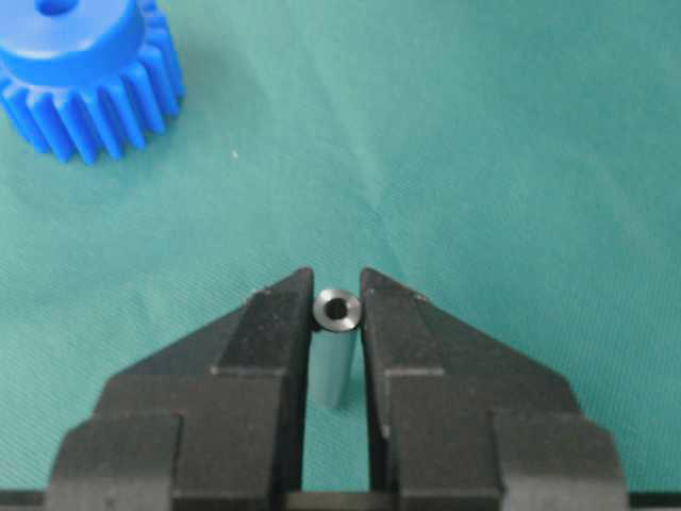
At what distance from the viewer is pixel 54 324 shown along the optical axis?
21.6 centimetres

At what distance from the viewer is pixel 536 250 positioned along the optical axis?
22.6 cm

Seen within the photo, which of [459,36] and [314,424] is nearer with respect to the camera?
[314,424]

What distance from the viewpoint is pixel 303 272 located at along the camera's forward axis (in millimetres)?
147

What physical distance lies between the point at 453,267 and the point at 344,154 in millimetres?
59

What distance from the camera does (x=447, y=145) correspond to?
0.249m

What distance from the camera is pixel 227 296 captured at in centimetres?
22.0

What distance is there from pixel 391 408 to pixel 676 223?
0.176 metres

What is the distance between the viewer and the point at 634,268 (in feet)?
0.727

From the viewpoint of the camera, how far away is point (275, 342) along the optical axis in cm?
10.9

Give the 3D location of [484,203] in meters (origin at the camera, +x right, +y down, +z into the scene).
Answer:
(0.051, -0.021, 0.236)

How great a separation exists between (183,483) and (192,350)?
2.9cm

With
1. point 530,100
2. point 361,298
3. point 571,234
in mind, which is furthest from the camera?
point 530,100

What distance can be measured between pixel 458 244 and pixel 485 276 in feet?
0.047

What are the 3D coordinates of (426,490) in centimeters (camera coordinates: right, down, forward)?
(1.0, 2.5, 7.8)

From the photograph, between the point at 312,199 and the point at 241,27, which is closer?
the point at 312,199

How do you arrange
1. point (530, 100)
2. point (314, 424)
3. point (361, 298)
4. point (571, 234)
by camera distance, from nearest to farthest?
1. point (361, 298)
2. point (314, 424)
3. point (571, 234)
4. point (530, 100)

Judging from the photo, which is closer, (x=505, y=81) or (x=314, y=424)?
(x=314, y=424)

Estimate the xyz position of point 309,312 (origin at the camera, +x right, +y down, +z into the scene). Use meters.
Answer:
(-0.005, 0.009, 0.140)

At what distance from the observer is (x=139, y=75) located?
23.0 centimetres

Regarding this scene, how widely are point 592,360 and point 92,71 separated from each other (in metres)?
0.180

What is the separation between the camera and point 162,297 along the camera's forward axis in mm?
220

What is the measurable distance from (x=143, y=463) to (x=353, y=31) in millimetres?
235
